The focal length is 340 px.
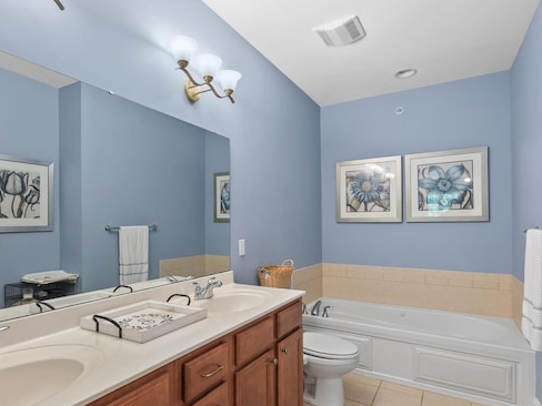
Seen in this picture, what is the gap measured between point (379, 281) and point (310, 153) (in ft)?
4.89

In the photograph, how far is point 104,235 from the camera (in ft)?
4.85

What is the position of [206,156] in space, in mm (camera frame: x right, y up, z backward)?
(-413, 286, -2124)

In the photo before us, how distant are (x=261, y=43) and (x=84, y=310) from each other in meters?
2.17

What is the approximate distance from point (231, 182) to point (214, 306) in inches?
33.6

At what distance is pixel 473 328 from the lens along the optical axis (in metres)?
3.01

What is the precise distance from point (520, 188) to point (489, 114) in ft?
2.68

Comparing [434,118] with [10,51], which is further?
[434,118]

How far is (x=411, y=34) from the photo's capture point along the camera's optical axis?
2520 millimetres

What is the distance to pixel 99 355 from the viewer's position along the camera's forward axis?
101 cm

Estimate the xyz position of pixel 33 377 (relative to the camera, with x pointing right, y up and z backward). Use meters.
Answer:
(-0.72, -0.53, -0.96)

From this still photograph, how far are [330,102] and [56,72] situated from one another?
2.94 meters

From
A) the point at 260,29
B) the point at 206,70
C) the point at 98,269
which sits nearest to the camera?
the point at 98,269

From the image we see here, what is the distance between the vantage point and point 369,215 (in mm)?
3575

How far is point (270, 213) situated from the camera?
278 centimetres

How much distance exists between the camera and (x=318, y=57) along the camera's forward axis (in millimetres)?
2786

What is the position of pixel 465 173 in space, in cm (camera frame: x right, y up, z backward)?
(176, 26, -321)

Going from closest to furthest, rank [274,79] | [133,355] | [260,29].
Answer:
[133,355]
[260,29]
[274,79]

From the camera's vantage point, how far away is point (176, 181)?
1925 mm

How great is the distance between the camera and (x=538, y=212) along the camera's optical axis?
221 cm

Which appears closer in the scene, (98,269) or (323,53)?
(98,269)

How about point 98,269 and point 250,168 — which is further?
point 250,168

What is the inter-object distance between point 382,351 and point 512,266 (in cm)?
136
